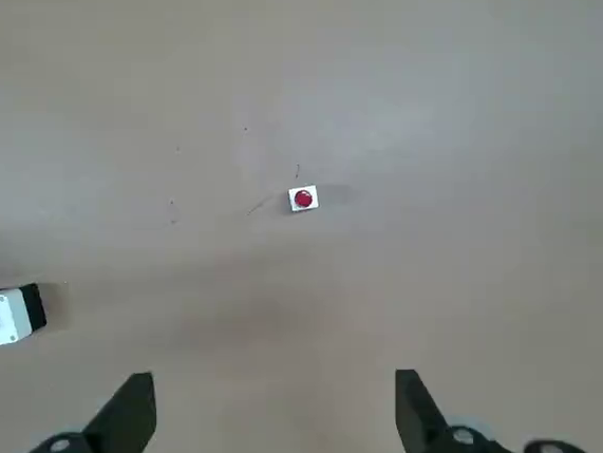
Where in the image can you see a red button switch? If it isn't there, say "null".
Answer:
<301, 197>
Point <334, 44> is how far from the camera, in inches? Round it. Say it as you would aloud.
Answer:
Twenty-three inches
please estimate depth for point <435, 294>
In inches, please. Round it. Say it as you would aloud.
Answer:
Twenty-four inches
